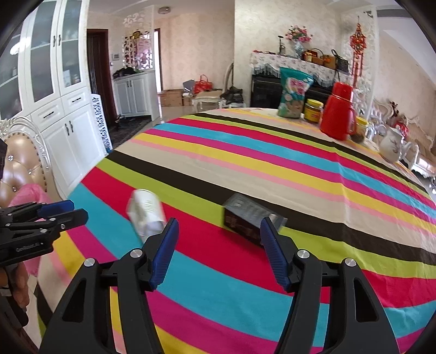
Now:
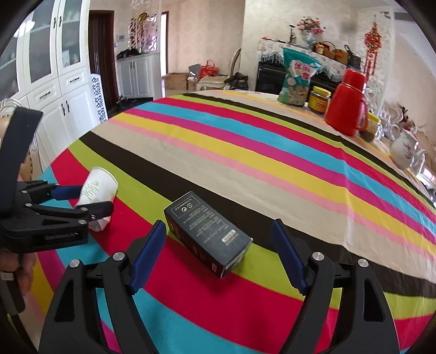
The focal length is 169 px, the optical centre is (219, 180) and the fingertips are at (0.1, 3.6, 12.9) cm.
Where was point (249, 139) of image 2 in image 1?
[263, 153]
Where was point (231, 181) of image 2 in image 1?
[258, 186]
